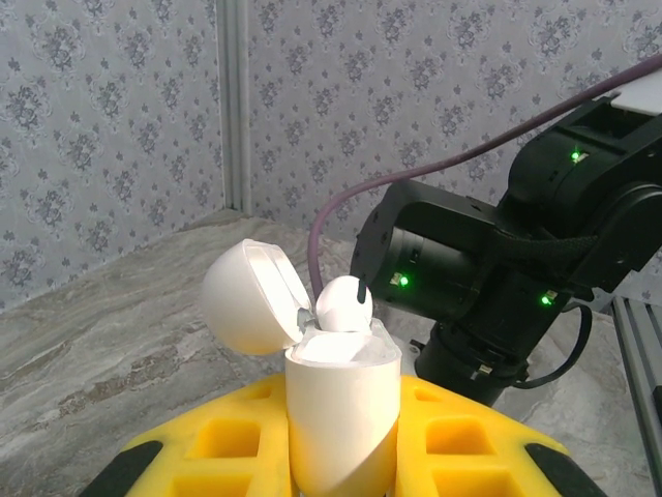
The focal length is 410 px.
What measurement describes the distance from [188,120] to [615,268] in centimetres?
70.7

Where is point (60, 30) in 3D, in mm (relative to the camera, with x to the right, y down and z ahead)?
(-344, -272, 501)

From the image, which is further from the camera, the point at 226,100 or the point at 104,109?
the point at 226,100

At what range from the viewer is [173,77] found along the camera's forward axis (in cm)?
67.2

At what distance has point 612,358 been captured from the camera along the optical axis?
50.4cm

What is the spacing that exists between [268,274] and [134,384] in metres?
0.412

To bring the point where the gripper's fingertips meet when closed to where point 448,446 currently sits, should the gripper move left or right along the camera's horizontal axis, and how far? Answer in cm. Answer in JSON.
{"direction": "right", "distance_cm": 1.7}

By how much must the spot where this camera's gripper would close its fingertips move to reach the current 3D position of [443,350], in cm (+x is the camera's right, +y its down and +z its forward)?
(6.6, 2.9, 16.1)

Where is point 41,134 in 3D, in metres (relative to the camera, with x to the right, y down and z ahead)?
(-0.373, -0.146, 0.509)

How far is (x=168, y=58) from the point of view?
25.75 inches

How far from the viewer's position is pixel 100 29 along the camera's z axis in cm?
54.4

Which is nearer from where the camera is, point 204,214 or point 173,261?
point 173,261

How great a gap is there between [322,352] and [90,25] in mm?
643

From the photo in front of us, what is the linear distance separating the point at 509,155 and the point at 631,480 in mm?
450

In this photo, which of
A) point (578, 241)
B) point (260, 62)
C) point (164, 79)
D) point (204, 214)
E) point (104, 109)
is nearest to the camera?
point (578, 241)

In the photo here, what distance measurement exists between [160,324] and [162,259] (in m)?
0.169

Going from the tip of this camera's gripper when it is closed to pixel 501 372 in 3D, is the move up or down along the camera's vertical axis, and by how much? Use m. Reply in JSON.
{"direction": "down", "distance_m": 0.039}

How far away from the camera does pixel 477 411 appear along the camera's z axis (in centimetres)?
7.2

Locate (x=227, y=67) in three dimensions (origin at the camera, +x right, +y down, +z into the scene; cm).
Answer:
(-20.6, -34.2, 76.2)

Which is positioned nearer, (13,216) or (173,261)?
(13,216)

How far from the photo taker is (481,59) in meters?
0.605

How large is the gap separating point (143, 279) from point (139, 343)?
0.474 ft

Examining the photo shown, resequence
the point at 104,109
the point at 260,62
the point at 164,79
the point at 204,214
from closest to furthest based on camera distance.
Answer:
the point at 104,109
the point at 164,79
the point at 260,62
the point at 204,214

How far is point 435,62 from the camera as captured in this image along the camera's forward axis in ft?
2.075

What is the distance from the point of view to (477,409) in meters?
0.073

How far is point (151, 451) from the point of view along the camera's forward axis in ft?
0.197

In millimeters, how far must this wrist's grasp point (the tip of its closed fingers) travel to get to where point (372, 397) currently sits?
30
